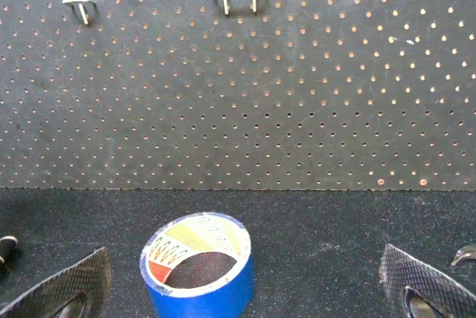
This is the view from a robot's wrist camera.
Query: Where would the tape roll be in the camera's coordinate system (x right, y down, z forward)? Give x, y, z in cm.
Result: [-4.5, 8.3, 29.4]
